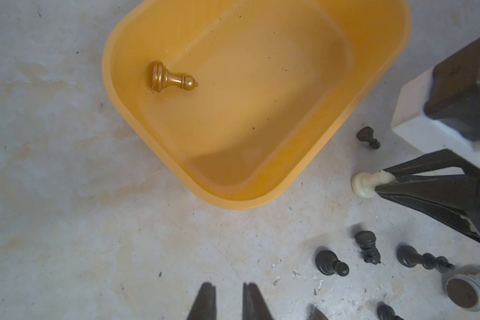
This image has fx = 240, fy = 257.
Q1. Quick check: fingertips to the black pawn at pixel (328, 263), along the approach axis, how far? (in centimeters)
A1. 8.5 centimeters

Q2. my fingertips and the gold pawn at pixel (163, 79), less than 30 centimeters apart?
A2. yes

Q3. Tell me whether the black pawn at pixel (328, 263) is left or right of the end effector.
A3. right

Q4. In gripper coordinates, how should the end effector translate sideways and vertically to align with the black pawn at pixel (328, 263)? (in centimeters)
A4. 9.7 centimeters to the right / 9.0 centimeters down

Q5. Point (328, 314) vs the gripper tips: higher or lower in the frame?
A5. lower

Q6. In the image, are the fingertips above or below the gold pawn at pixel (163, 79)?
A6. below

